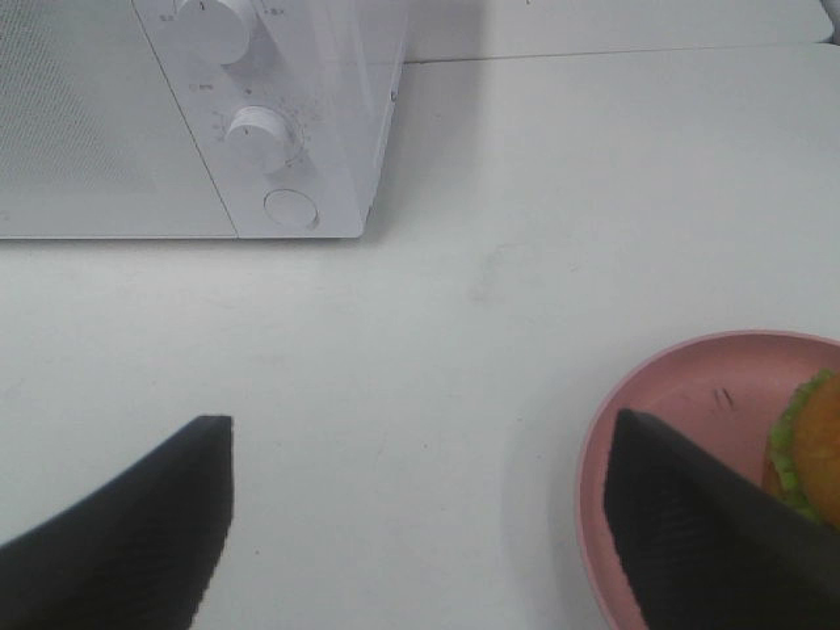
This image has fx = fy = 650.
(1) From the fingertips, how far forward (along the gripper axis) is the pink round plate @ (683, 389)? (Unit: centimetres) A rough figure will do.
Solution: 21 cm.
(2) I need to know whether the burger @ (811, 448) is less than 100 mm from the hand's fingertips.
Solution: No.
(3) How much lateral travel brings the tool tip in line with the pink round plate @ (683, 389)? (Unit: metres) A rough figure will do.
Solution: Right by 0.15 m.
